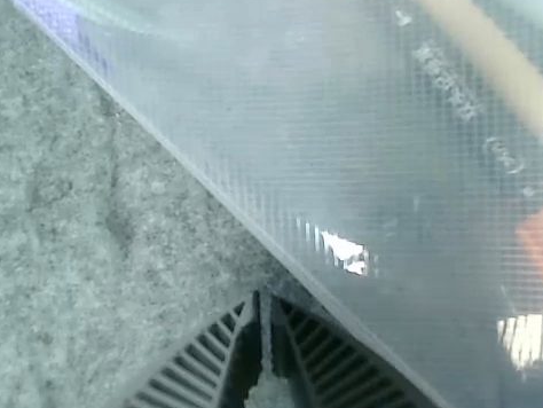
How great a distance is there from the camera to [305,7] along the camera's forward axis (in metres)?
0.149

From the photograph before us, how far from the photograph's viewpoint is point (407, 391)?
89mm

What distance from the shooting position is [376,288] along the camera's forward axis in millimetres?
130

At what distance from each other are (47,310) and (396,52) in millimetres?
118

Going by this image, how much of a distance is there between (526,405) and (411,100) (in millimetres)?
81

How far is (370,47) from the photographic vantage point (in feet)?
0.470

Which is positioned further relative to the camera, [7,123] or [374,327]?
[7,123]

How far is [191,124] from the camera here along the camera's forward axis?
0.147 m

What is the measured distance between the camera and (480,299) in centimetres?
12.6

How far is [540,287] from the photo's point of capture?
124 millimetres

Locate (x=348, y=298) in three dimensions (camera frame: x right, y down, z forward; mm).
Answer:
(20, 24, 131)

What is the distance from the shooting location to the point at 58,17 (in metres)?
0.161

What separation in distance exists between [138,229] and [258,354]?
0.050 meters

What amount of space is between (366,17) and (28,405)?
139 mm

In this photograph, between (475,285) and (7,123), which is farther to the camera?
(7,123)

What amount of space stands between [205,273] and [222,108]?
0.151 ft

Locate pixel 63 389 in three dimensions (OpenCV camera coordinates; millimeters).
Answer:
(-55, 49, 138)

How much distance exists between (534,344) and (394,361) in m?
0.034

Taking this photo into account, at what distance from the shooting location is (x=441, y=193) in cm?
13.2

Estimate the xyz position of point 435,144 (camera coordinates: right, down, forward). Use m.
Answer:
(0.043, -0.016, 0.135)
